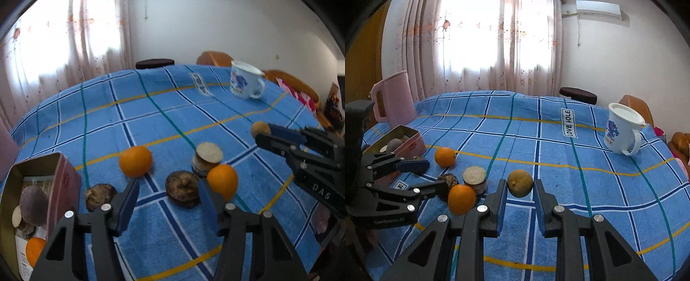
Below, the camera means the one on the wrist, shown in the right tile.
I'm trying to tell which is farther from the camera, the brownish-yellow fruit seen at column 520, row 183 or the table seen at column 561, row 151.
It's the table.
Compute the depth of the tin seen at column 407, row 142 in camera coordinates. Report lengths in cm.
19.2 centimetres.
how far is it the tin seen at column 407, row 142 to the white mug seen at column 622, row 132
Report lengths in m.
approx 0.439 metres
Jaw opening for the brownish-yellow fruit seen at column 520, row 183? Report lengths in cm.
roughly 2.3 centimetres
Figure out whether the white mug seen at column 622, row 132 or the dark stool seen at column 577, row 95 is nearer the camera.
It looks like the white mug is nearer.
